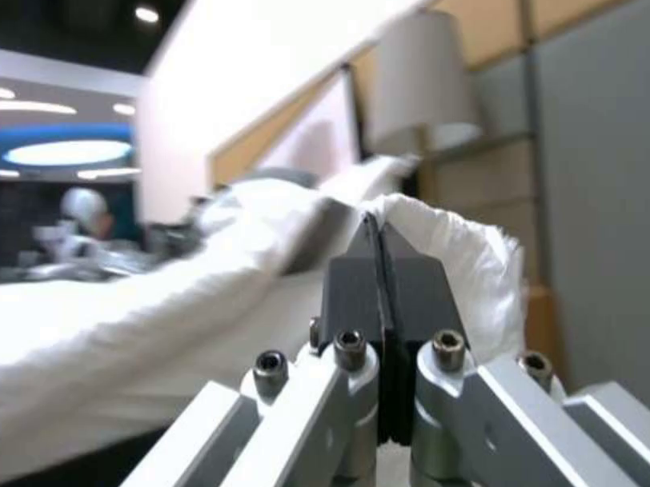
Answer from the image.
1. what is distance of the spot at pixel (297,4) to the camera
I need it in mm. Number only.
1741
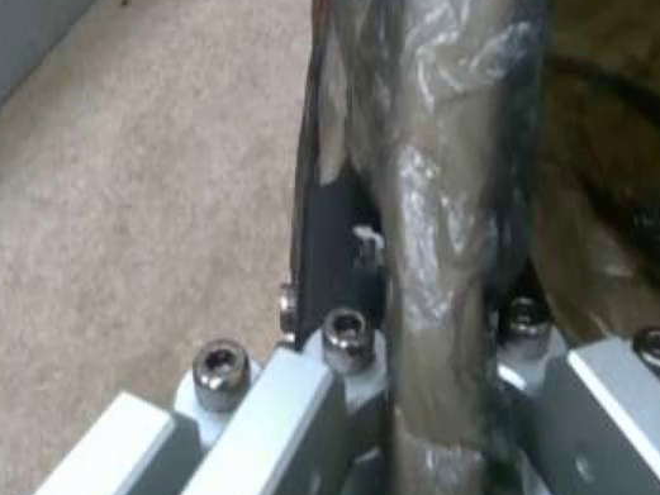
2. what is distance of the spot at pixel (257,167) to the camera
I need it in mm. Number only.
574
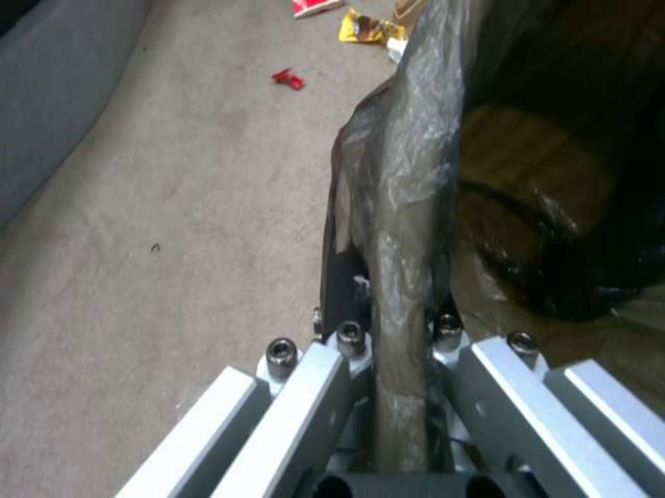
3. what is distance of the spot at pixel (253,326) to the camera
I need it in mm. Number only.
496
